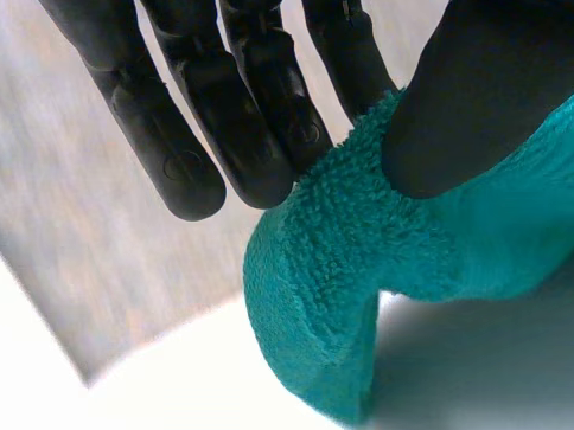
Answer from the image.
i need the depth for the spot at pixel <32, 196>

61.2 centimeters

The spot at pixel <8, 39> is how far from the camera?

58.4 centimeters

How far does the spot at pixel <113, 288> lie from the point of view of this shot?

63.8 centimeters

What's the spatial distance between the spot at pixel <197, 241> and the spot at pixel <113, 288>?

12.8 centimeters

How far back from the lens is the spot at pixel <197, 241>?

63.8 centimeters

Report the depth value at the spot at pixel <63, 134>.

60.5 centimeters

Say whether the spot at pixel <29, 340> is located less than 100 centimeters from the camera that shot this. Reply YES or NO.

YES

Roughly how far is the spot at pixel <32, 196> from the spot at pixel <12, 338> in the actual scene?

17.8 centimeters

